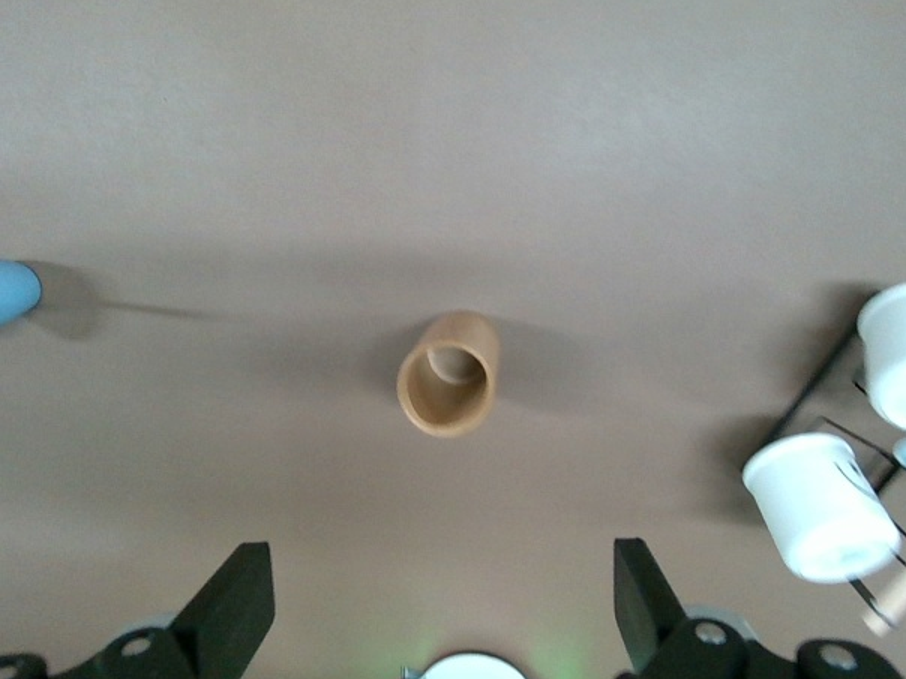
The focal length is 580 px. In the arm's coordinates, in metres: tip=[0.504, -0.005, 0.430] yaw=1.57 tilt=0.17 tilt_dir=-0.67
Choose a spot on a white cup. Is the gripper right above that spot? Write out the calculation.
White cup: pixel (831, 528)
Spot straight below the gripper: (513, 290)
Gap right in the picture ~ 0.251 m
Gap up in the picture ~ -0.155 m
Picture right, in the arm's axes = (cos(yaw), sin(yaw)) = (cos(1.57), sin(1.57)) = (0.001, 1.000)
Picture up, in the arm's axes = (-sin(yaw), cos(yaw)) = (-1.000, 0.001)
Move = gap right * picture right + gap up * picture up = 0.251 * (0.001, 1.000) + (-0.155) * (-1.000, 0.001) = (0.155, 0.251) m
New position = tip + move = (0.504, -0.005) + (0.155, 0.251) = (0.659, 0.246) m
Length of the move = sqrt(0.155**2 + 0.251**2) = 0.295 m
Lined up (within 0.02 m)? 0.295 >= 0.02, so no
